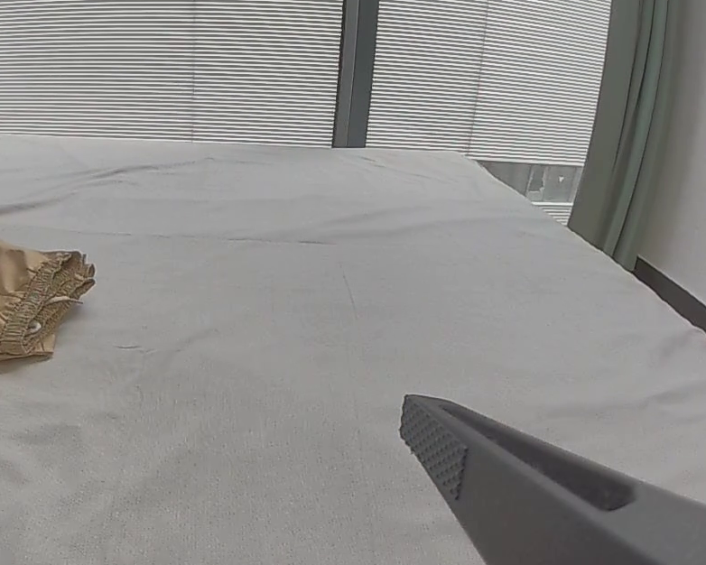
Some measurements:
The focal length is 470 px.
[INFO] the spot at pixel (527, 268) camera distance: 87.2 centimeters
[INFO] deeper of the spot at pixel (161, 273) and the spot at pixel (422, 519): the spot at pixel (161, 273)
[INFO] measured depth of the spot at pixel (39, 523): 30.6 centimeters
[INFO] the spot at pixel (307, 261) or the spot at pixel (320, 362) in front: the spot at pixel (320, 362)
[INFO] the spot at pixel (73, 52) z distance from camera: 114.8 centimeters
[INFO] distance between the spot at pixel (39, 523) and the spot at pixel (307, 261): 54.3 centimeters
